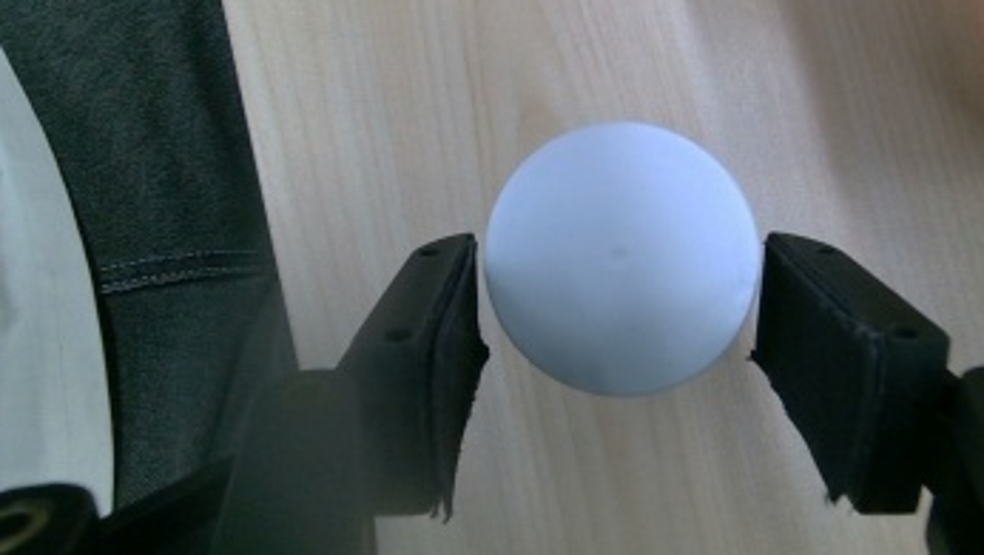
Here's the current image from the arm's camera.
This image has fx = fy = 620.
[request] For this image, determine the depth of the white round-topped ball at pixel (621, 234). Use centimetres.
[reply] 8.2cm.
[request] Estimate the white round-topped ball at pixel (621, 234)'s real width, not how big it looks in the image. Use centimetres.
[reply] 3.6cm.
